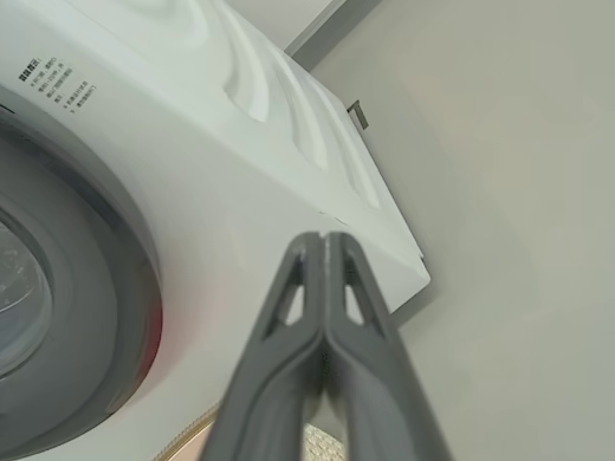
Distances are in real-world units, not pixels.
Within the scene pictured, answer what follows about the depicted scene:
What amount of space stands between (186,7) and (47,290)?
33.3cm

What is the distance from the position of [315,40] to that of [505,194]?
639mm

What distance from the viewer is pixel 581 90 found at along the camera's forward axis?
0.645 metres

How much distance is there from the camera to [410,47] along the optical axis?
939 millimetres

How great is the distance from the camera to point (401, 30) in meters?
0.987

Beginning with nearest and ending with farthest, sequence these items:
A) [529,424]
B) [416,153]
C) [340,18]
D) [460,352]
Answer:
[529,424], [460,352], [416,153], [340,18]

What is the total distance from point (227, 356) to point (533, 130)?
0.432 meters

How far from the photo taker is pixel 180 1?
631 millimetres

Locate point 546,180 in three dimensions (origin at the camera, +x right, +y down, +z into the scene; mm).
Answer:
(255, -54, 619)

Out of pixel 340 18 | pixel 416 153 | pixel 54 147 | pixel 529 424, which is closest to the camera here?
pixel 54 147

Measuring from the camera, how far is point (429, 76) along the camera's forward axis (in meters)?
0.865

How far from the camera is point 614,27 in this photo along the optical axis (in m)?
0.653

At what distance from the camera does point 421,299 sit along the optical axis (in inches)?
26.19

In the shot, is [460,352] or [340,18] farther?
[340,18]

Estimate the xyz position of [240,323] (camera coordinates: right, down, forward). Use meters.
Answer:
(-0.070, 0.096, 0.595)

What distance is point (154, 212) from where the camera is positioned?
0.504 meters

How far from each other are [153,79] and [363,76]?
1.992 ft

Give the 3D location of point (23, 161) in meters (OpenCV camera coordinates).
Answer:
(-0.203, -0.049, 0.409)

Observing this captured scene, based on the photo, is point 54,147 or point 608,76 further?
point 608,76

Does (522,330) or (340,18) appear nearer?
(522,330)

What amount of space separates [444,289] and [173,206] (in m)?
0.320

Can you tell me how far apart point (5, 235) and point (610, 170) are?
1.876 feet

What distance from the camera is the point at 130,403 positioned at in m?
0.644
